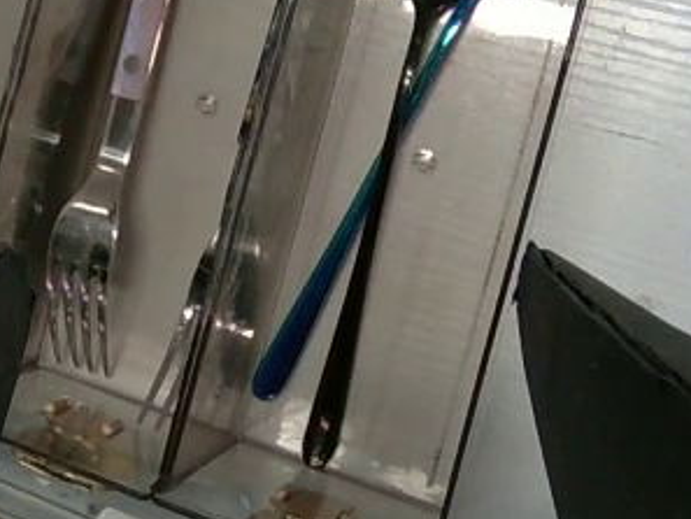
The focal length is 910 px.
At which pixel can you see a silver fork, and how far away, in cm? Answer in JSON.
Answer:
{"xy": [89, 273], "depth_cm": 31.9}

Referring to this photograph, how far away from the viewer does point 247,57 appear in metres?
0.313

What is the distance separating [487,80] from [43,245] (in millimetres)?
162

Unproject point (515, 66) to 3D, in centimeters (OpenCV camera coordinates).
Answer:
(5.5, -6.3, 29.3)

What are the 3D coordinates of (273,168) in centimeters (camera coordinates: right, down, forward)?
(-2.2, -2.8, 27.6)

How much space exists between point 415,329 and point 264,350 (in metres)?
0.052

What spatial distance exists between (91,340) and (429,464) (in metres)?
0.126

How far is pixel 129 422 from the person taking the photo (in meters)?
0.308

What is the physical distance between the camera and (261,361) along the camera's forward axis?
1.035 ft

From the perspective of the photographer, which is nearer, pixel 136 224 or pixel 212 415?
pixel 212 415

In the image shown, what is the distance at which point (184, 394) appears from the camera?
10.43 inches

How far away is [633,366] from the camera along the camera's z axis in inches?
3.95

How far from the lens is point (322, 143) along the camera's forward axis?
0.309 meters

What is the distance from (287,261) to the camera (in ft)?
1.030

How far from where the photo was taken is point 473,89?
0.974 feet

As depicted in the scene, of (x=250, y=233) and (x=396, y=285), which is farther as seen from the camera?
(x=396, y=285)

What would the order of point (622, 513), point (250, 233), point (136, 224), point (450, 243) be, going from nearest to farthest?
point (622, 513)
point (250, 233)
point (450, 243)
point (136, 224)

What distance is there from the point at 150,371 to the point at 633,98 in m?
0.187
